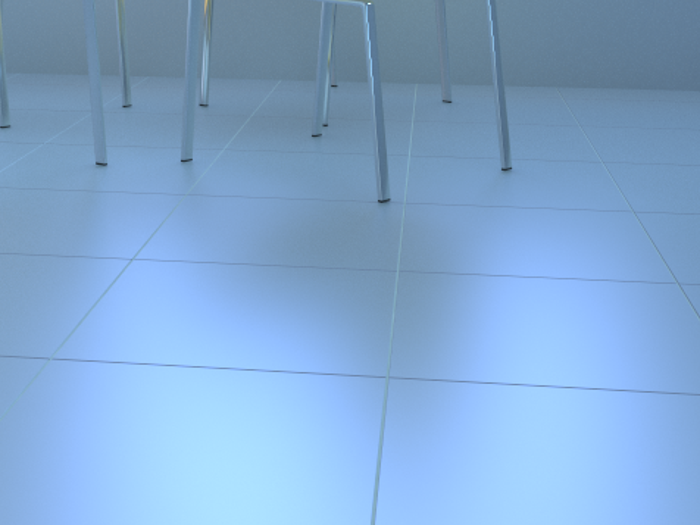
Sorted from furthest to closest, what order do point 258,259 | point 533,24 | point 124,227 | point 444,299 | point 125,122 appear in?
point 533,24 > point 125,122 > point 124,227 > point 258,259 > point 444,299

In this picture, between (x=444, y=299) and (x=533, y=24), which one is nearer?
(x=444, y=299)

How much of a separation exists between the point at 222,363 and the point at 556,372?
0.34 meters

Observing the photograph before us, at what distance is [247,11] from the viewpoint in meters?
3.35

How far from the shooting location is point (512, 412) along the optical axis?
4.13 feet

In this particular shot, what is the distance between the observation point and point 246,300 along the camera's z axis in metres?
1.57

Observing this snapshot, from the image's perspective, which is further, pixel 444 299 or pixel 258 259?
pixel 258 259

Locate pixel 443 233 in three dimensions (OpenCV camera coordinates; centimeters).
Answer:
(13, -4, 190)

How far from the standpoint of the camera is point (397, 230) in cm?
192

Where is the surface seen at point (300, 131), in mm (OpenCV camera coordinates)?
(-102, -269, 2676)

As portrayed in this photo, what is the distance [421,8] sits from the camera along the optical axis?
3.33 metres

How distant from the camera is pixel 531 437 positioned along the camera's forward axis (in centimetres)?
120

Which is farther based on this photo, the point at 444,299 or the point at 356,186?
the point at 356,186

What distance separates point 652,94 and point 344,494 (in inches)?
94.2

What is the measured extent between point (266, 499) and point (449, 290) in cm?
62

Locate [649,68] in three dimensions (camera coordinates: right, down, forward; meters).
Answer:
(0.75, -0.49, 3.33)

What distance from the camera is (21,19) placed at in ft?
11.1

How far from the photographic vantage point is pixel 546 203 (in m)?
2.10

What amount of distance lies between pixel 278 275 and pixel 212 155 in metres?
0.79

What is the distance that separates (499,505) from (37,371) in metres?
0.51

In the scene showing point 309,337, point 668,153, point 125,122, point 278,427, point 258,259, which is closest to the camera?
point 278,427

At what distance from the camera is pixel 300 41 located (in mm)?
3369

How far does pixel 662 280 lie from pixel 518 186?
1.81 ft
